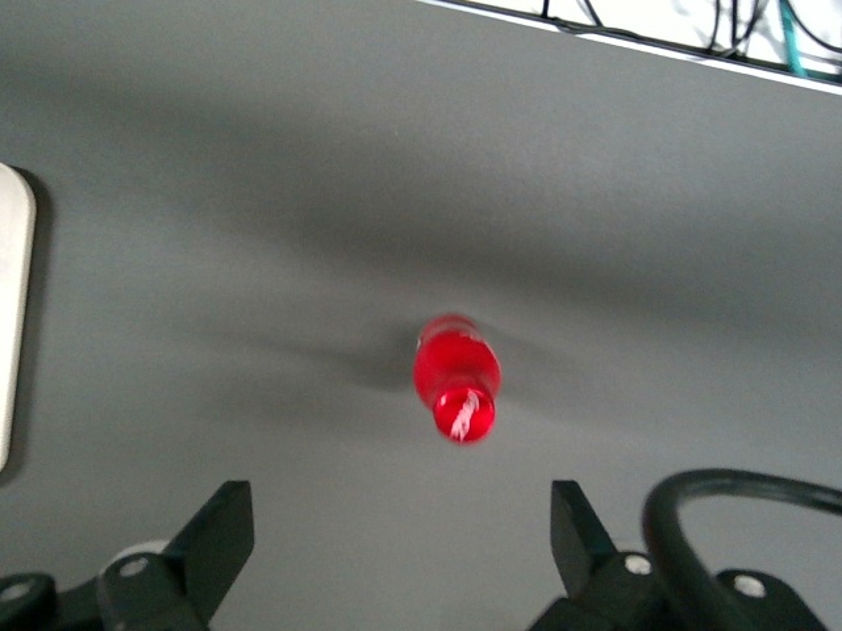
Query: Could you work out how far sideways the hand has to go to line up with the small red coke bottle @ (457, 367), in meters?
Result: The sideways correction needed to align the end effector with the small red coke bottle @ (457, 367) is 0.024 m to the right.
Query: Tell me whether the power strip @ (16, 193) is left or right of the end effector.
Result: Measured against the claw, the power strip @ (16, 193) lies left.
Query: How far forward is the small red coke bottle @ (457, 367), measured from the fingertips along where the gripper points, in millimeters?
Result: Only counting the approach direction, the small red coke bottle @ (457, 367) is forward of the fingertip plane by 100 mm.
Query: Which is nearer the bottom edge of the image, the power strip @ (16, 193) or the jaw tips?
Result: The jaw tips are nearer the bottom of the image than the power strip @ (16, 193).
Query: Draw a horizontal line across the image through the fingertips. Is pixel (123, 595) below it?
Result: Yes.
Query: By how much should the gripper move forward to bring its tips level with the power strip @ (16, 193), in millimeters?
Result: Looking down the gripper's axis, the fingertips are behind the power strip @ (16, 193) by 244 mm.
